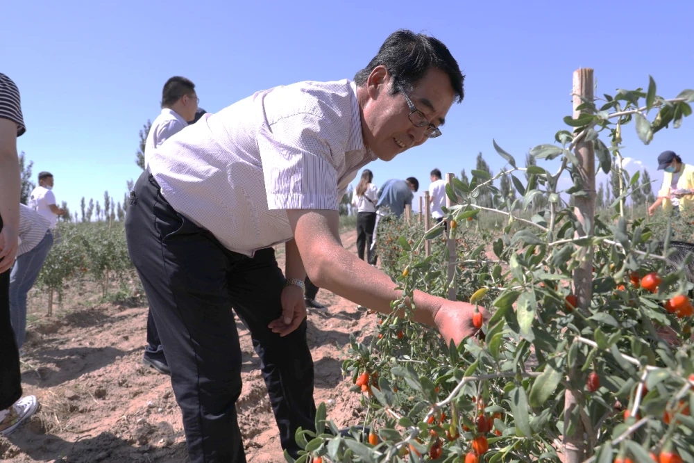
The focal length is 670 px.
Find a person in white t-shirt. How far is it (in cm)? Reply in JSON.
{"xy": [159, 134], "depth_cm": 362.0}
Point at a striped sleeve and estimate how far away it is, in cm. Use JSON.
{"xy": [299, 163], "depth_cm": 187.4}
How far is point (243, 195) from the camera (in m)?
2.114
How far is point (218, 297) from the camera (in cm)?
221.9
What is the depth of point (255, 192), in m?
2.106
